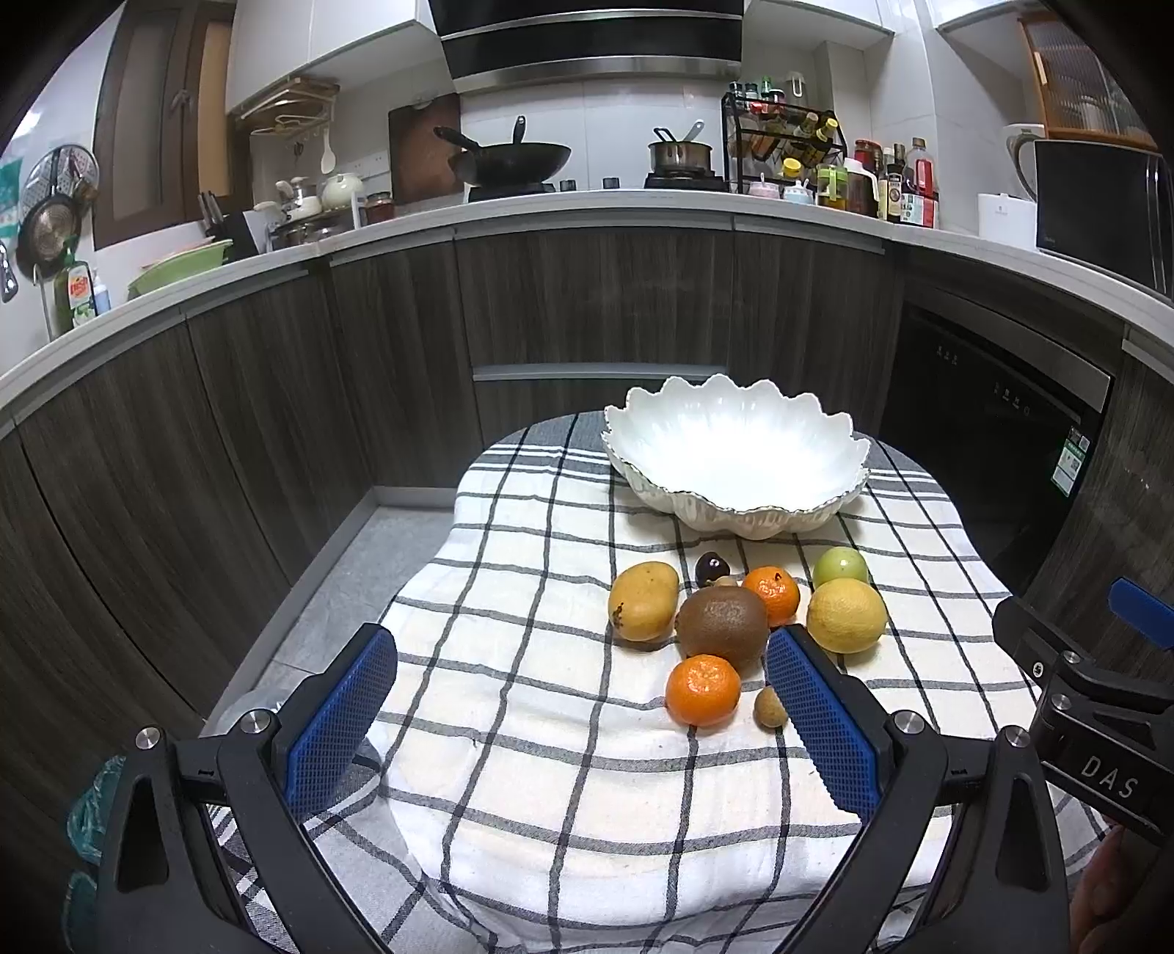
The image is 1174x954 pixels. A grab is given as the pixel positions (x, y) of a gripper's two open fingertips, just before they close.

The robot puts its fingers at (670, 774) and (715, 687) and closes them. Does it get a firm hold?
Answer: No

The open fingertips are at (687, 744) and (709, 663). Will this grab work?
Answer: Yes

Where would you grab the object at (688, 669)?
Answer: [[649, 688], [749, 713]]

